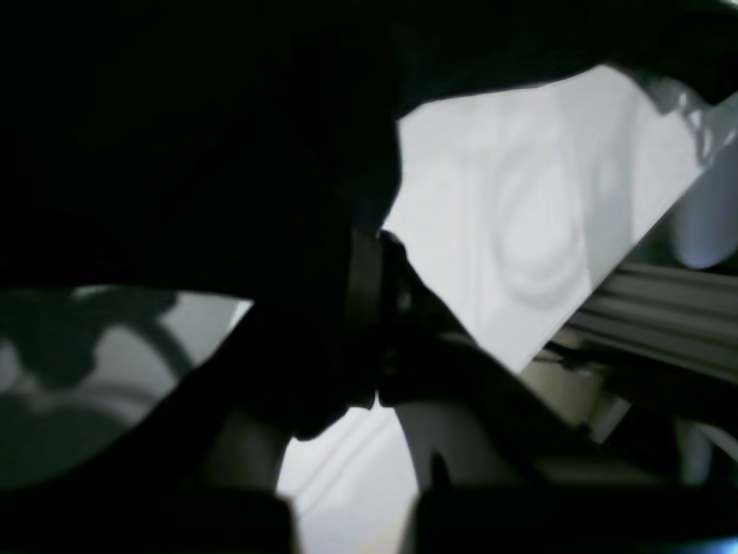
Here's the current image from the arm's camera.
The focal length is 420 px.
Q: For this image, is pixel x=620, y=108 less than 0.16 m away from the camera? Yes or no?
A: No.
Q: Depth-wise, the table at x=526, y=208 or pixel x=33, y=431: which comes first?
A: pixel x=33, y=431
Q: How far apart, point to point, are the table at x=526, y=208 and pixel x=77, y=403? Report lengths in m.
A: 0.291
